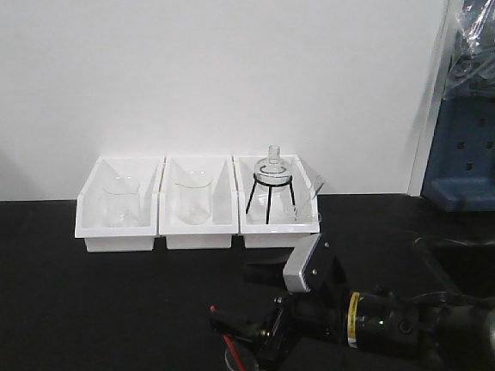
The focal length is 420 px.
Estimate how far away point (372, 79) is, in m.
0.950
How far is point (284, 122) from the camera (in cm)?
97.6
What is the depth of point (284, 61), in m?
0.919
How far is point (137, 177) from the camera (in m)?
0.997
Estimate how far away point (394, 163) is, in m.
1.040
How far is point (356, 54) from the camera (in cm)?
92.6
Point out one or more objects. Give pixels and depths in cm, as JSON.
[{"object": "small glass tube", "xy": [313, 195], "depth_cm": 83.7}, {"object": "clear plastic bag", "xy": [472, 74], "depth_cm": 85.1}, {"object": "blue plastic rack", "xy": [459, 177], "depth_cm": 102.0}, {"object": "black wire tripod stand", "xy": [269, 194], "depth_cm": 101.8}, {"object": "round glass flask", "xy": [274, 169], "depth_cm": 89.4}]
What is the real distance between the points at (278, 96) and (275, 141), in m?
0.107
